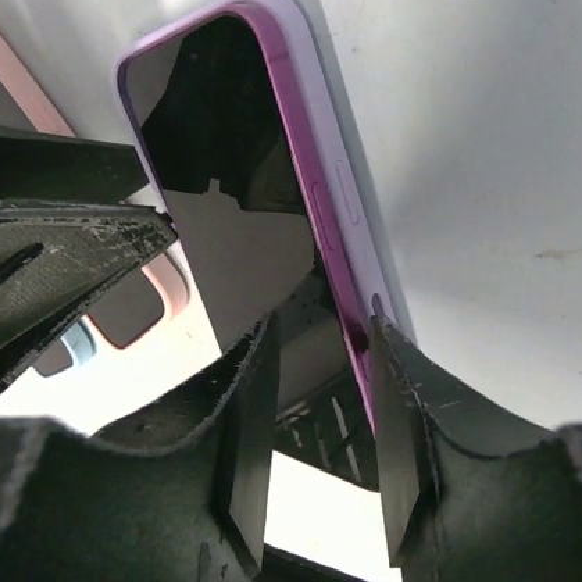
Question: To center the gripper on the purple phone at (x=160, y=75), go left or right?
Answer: left

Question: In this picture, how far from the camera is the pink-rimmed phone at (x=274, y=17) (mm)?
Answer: about 133 millimetres

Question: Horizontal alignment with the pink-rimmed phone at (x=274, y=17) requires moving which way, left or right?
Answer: left

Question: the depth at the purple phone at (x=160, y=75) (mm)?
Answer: about 155 millimetres

